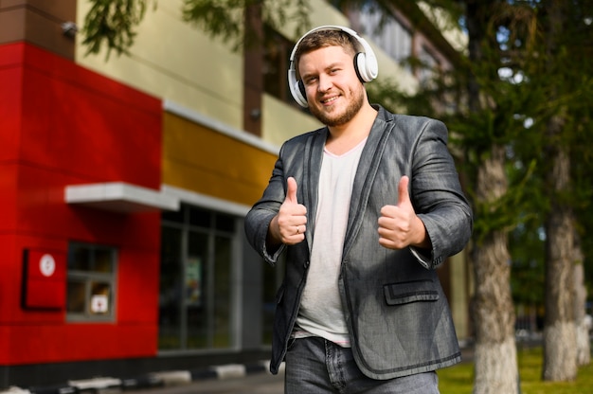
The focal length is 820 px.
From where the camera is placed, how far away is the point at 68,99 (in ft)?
44.9

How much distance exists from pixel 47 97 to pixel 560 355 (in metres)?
9.56

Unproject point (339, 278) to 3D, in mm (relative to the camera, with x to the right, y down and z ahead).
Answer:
(123, 234, 2326)

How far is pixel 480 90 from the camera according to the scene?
9750 millimetres

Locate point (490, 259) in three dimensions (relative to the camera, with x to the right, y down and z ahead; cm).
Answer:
(239, 76, 1004)

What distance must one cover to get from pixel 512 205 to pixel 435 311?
25.7 feet

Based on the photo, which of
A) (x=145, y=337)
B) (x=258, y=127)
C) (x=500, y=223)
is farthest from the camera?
(x=258, y=127)

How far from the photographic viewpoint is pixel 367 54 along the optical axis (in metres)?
2.57

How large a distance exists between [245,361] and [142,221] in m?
5.49

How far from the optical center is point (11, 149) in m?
12.6

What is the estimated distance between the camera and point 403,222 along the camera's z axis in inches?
80.9

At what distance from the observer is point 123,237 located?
594 inches

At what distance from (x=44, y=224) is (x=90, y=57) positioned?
3230mm

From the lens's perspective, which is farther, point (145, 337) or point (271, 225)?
point (145, 337)

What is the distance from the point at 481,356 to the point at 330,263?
8.25m

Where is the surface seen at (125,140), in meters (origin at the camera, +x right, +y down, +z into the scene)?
(-3.18, -1.05, 15.14)

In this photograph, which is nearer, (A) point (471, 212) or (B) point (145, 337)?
(A) point (471, 212)

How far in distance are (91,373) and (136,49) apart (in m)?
6.18

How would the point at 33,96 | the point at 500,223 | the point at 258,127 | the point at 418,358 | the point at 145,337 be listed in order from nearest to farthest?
the point at 418,358 < the point at 500,223 < the point at 33,96 < the point at 145,337 < the point at 258,127

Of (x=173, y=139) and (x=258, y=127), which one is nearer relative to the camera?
(x=173, y=139)

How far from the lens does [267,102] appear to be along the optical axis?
69.5ft

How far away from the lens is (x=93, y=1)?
895 centimetres

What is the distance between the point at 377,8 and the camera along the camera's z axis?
12.2m
